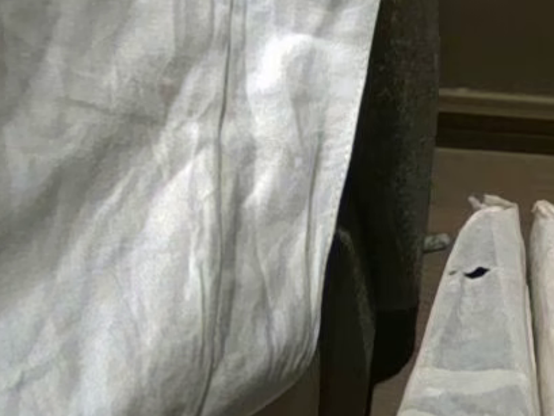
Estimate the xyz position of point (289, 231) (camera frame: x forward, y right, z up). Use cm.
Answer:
(23.4, 0.4, -0.6)

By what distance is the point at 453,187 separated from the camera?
2.797ft

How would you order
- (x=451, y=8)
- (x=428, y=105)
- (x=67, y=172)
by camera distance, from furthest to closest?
(x=451, y=8), (x=428, y=105), (x=67, y=172)

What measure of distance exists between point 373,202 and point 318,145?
314mm

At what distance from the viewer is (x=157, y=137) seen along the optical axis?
21.2cm

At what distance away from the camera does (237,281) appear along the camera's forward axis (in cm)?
21.7

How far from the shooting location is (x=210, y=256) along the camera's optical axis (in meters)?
0.21

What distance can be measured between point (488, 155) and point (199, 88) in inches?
26.91

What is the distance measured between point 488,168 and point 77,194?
71.4cm

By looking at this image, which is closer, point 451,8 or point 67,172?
point 67,172

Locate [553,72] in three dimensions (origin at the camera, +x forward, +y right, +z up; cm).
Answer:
(81.2, 26.0, 12.8)

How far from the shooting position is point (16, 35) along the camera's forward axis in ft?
0.61

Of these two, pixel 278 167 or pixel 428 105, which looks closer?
pixel 278 167

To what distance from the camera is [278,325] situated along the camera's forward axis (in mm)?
224

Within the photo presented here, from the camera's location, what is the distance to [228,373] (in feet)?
0.68

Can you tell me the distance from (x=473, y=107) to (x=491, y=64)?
5.2cm

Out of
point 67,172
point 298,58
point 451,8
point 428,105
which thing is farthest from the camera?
point 451,8

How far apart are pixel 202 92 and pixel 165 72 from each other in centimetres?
1.1

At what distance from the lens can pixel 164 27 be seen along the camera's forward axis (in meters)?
0.22

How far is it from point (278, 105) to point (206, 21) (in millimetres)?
27

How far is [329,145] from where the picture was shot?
0.24 meters

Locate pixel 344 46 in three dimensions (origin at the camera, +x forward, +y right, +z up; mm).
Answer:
(244, 19, 43)

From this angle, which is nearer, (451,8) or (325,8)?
(325,8)
